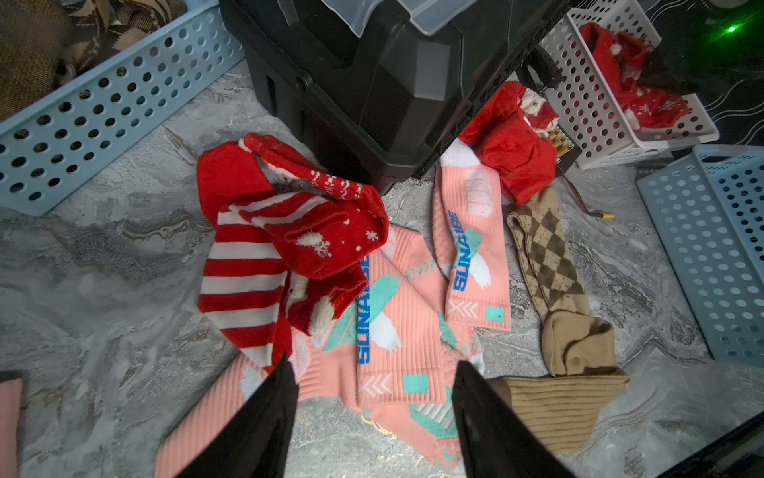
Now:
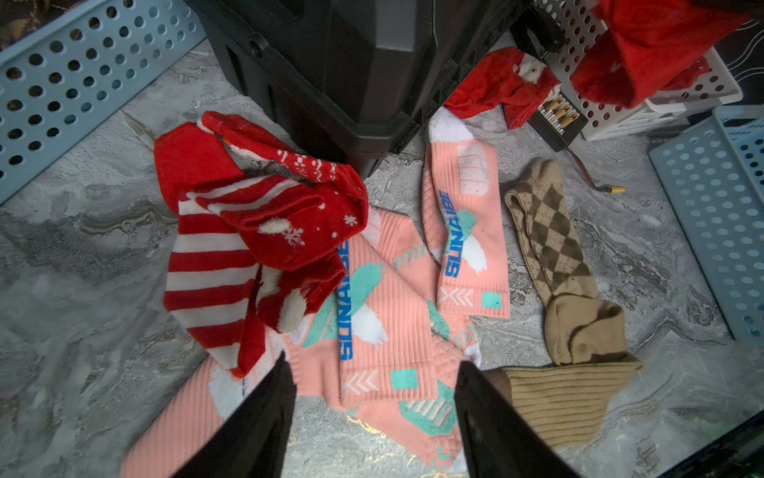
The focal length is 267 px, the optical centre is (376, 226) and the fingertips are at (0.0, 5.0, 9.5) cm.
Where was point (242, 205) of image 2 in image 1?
[279, 219]
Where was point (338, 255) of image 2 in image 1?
[360, 267]
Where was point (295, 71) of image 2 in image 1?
[334, 106]
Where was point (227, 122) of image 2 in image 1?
[265, 143]
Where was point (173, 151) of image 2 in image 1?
[214, 167]
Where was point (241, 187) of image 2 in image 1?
[276, 201]
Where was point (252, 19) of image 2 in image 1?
[300, 60]
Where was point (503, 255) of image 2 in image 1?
[505, 272]
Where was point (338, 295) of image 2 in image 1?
[359, 303]
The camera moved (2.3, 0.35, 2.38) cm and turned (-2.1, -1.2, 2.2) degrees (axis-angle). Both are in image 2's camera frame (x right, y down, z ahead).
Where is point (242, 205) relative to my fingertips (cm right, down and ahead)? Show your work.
Match in image 1: (279, 219)
Lens distortion: small
Without the rotation = (279, 219) rotated by (2.1, 1.2, -2.2) degrees = (285, 213)
Parallax in x = 285 - 242 = 43 px
Pixels from centre = 285 - 376 = -91 px
Depth = (focal length * move right - pixels from centre * move ahead) / parallax = (267 * 2.3 - (-91) * 2.38) / 43 = (614.1 - (-216.58)) / 43 = 830.68 / 43 = 19.3 cm
Right of the camera = (x - centre x) * depth / focal length = (242 - 376) * 19.3 / 267 = -9.7 cm
Down from the camera = (y - centre y) * depth / focal length = (205 - 226) * 19.3 / 267 = -1.5 cm
Offset = (right, down, depth) - fingertips = (-9.7, -1.5, 19.3) - (0.0, 5.0, 9.5) = (-9.7, -6.5, 9.8) cm
Would the fingertips close on that exact spot? no
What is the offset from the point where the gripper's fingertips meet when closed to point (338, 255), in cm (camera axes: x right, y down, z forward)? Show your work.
Match in image 1: (360, 267)
Lens distortion: small
Without the rotation = (360, 267) rotated by (2.1, 1.2, -2.2) degrees = (367, 257)
Parallax in x = 367 - 338 = 29 px
Pixels from centre = 367 - 376 = -9 px
Depth = (focal length * move right - pixels from centre * move ahead) / parallax = (267 * 2.3 - (-9) * 2.38) / 29 = (614.1 - (-21.42)) / 29 = 635.52 / 29 = 21.9 cm
Right of the camera ~ -3.1 cm
Down from the camera ~ 2.2 cm
Offset = (right, down, depth) - fingertips = (-3.1, 2.2, 21.9) - (0.0, 5.0, 9.5) = (-3.1, -2.8, 12.4) cm
Would the fingertips close on that exact spot? no
